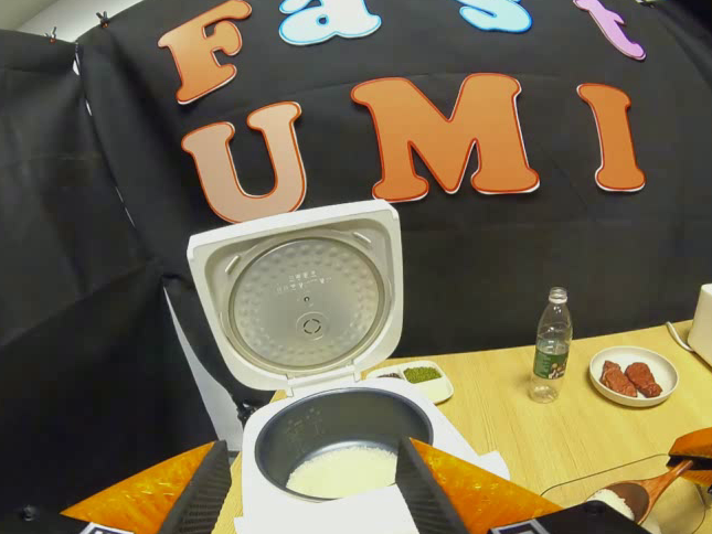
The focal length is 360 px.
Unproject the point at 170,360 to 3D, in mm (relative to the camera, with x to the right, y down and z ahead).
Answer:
(-565, 317, 936)

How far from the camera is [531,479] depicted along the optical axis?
1.227 feet

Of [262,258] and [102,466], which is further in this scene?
[102,466]

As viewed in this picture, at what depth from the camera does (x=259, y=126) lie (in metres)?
0.77

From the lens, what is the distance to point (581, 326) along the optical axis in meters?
0.73

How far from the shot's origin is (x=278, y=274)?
1.358ft

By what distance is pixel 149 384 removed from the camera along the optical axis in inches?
31.74

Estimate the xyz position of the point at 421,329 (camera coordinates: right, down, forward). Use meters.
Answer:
(0.161, 0.168, 0.837)

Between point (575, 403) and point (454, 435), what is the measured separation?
0.36 metres

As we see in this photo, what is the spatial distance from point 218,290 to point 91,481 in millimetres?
655

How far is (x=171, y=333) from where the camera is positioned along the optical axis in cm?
96.4

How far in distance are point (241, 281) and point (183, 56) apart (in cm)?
84.0

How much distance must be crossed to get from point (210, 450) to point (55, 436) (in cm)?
68.9

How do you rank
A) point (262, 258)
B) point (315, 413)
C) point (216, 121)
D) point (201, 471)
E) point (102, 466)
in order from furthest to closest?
1. point (216, 121)
2. point (102, 466)
3. point (315, 413)
4. point (262, 258)
5. point (201, 471)

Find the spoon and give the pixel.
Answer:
(641, 494)

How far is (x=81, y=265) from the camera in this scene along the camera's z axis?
0.64 m

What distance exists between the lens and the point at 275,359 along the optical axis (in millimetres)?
459

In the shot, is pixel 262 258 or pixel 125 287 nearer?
pixel 262 258
